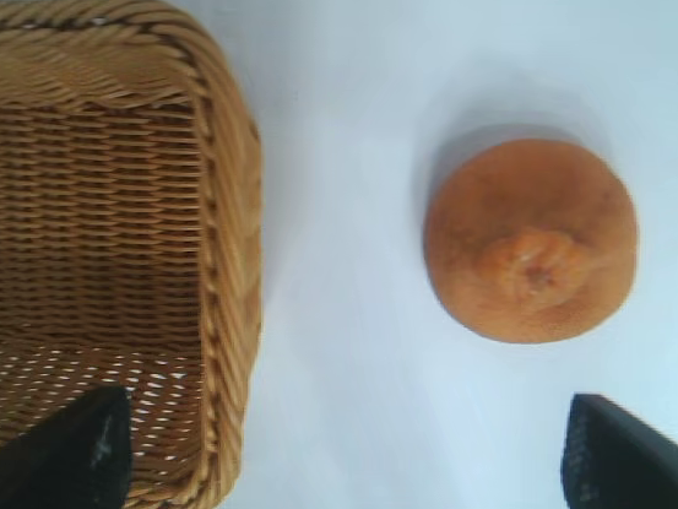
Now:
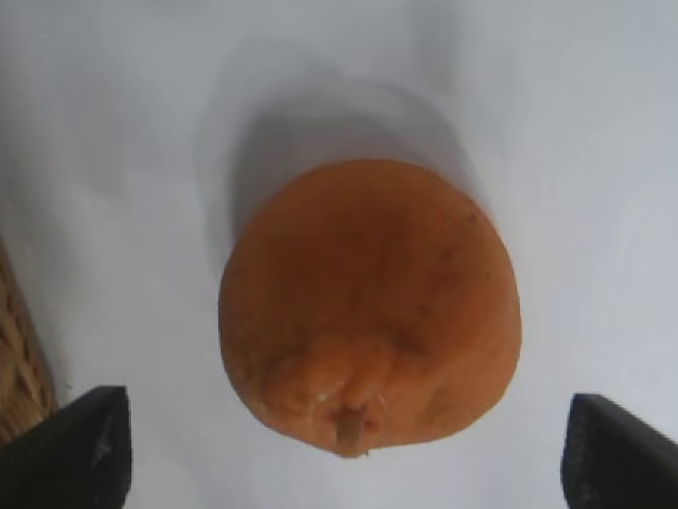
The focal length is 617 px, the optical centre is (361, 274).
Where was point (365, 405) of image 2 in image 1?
[552, 267]
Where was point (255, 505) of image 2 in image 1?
[386, 411]
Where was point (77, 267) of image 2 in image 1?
[307, 197]
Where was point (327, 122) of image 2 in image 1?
[518, 114]
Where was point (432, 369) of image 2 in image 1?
[594, 257]
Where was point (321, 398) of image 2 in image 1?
[524, 258]
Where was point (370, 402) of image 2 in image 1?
[555, 266]
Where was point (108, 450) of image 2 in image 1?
on the gripper
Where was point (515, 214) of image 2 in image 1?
[639, 195]
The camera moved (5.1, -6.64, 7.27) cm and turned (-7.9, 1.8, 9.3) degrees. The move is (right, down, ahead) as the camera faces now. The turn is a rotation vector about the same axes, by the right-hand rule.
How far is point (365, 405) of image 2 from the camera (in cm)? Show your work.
In image 1: (552, 267)
Lens distortion: small
Without the rotation = (552, 267) rotated by (7.9, -1.8, -9.3) degrees = (523, 152)
Parallax in y = 152 - 405 = -253 px
Pixels from centre = 152 - 274 = -122 px
Depth = (focal length × move down - pixels from centre × move ahead) / parallax = (617 × (-6.64) - (-122) × 7.27) / (-253) = (-4096.88 - (-886.94)) / (-253) = -3209.94 / (-253) = 12.7 cm
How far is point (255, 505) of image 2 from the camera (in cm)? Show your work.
In image 1: (386, 411)
Lens distortion: small
Without the rotation = (386, 411) rotated by (7.9, -1.8, -9.3) degrees = (381, 320)
Parallax in y = 320 - 505 = -185 px
Pixels from centre = 320 - 274 = 46 px
Depth = (focal length × move down - pixels from centre × move ahead) / parallax = (617 × (-6.64) - 46 × 7.27) / (-185) = (-4096.88 - 334.42) / (-185) = -4431.3 / (-185) = 24.0 cm
